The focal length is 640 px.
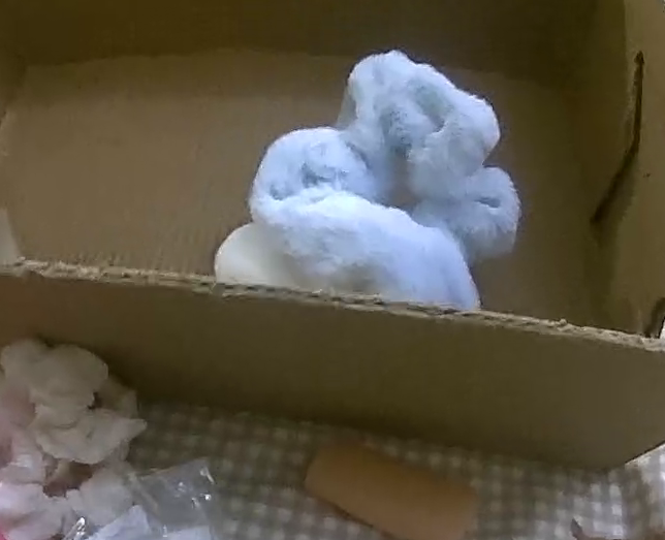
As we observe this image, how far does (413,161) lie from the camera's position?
0.194 meters

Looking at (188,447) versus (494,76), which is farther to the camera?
(494,76)

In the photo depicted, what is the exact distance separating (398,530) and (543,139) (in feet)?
0.576

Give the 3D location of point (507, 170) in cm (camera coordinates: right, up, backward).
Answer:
(7.3, 4.3, -25.4)

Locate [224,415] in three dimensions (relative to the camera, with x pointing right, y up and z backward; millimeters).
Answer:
(-34, -46, -197)

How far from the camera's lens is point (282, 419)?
19.5cm

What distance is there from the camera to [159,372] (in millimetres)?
174

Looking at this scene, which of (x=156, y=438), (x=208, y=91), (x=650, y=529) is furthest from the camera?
(x=208, y=91)

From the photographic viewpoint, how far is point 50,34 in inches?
11.15

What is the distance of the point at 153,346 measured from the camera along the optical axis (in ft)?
0.505

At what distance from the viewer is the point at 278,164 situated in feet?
0.658

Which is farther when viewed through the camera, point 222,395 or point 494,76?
point 494,76

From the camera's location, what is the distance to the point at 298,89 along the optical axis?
280 mm

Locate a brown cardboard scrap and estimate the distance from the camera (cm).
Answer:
(391, 506), 17.3 cm

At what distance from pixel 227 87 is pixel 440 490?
0.197 m

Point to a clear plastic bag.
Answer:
(154, 532)

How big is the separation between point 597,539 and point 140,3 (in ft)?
0.906

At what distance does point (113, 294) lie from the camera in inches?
4.98

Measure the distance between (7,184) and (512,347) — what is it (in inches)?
9.31
